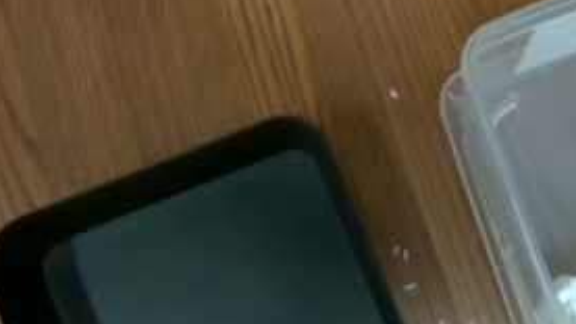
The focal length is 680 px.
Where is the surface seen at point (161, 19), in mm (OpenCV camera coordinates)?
(-73, -85, 438)

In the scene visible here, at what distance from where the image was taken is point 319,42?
16.67 inches

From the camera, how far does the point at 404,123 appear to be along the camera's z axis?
1.335ft

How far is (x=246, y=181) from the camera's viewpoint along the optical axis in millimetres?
409

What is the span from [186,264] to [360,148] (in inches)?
4.79

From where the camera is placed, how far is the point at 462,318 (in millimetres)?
380

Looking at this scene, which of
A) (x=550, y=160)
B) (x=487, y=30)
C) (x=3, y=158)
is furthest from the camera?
(x=3, y=158)

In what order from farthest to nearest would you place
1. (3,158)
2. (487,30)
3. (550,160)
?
(3,158)
(550,160)
(487,30)

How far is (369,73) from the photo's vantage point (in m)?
0.42

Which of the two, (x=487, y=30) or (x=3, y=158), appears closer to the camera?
(x=487, y=30)

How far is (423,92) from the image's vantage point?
0.41 metres

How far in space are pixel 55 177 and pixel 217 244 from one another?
102mm

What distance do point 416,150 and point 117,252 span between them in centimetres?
18.3

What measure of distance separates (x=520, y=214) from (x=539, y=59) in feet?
0.38

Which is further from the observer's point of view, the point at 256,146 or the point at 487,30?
the point at 256,146

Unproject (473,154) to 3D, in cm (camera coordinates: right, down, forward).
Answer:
(11.1, -0.5, 39.4)

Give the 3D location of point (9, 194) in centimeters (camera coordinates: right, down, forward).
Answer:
(-15.6, 2.0, 42.7)

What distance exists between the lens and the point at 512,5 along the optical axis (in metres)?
0.41

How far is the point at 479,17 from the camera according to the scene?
41.5 cm

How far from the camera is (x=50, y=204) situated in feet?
1.36

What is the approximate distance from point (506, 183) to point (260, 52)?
0.620 feet

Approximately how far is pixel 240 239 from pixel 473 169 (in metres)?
0.14

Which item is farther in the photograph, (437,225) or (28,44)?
(28,44)
